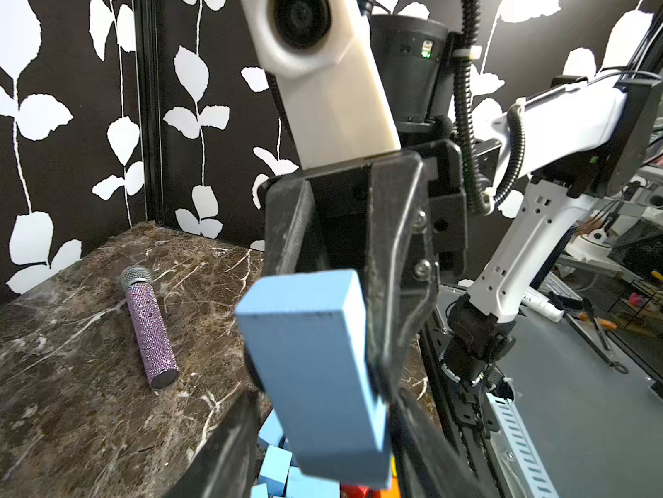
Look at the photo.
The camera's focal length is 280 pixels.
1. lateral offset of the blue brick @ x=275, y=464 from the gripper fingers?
It comes to 5.0 cm left.
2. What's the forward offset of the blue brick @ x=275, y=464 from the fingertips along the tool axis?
About 11.2 cm.
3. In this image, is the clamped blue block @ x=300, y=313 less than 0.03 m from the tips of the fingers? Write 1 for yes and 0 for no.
0
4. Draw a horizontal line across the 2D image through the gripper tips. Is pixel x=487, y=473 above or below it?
In the 2D image, pixel x=487, y=473 is below the gripper tips.
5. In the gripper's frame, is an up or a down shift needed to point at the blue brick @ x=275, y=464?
It's down.
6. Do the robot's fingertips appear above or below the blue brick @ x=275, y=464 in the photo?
In the photo, the robot's fingertips are above the blue brick @ x=275, y=464.
